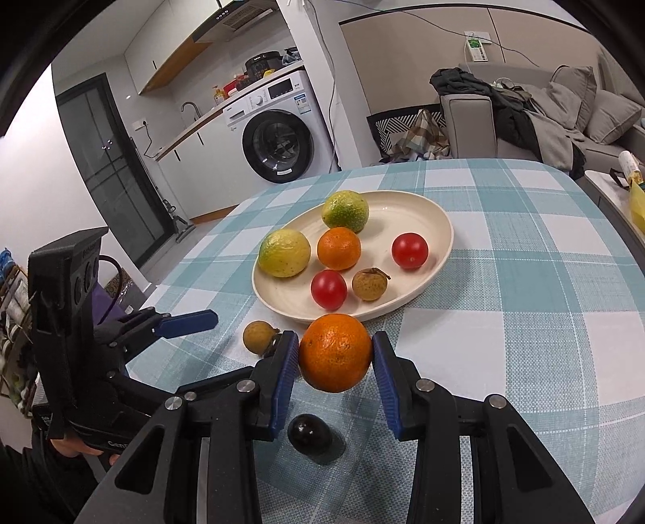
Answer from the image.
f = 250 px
Given the held orange located at (334, 353) and the spot at pixel (515, 241), return the one farther from the camera. the spot at pixel (515, 241)
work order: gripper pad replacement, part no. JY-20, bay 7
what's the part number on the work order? JY-20
From where the camera is, is the spot at pixel (288, 135) the more distant one compared to the spot at pixel (429, 218)? (Y/N) Y
depth of the spot at pixel (502, 242) 19.7cm
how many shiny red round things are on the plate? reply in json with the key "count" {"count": 2}
The spot at pixel (482, 316) or the spot at pixel (225, 101): which one is nearer the camera? the spot at pixel (482, 316)
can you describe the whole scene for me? a black gripper with blue pads is at a table covered in a checked cloth, with a plate of round fruit in front of it. behind the table there's a kitchen counter with a front-loading washing machine under it. a grey sofa with cushions and some dark clothing on it is off to the right.
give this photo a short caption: gripper holding an orange
